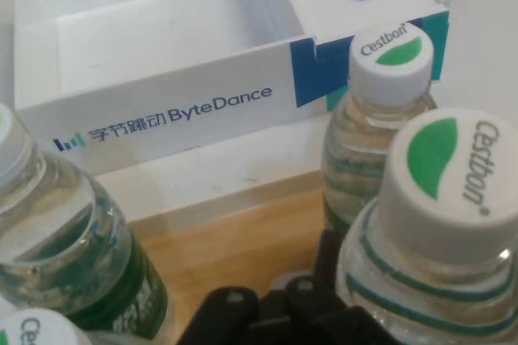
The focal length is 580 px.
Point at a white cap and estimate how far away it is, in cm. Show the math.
Location: (390, 56)
Opposite edges: (349, 64), (432, 64)
Size in the image = 432 − 349 = 83 px
True size ≈ 3.1 cm
Distance from the camera = focal length × true size / size in the image = 580 × 3.1 / 83 = 21.7 cm
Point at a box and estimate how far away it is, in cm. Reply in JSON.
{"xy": [167, 40], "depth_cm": 51.5}
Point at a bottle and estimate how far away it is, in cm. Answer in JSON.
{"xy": [442, 295], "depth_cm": 13.6}
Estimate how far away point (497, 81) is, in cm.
47.3
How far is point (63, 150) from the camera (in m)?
0.400
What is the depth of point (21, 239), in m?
0.223
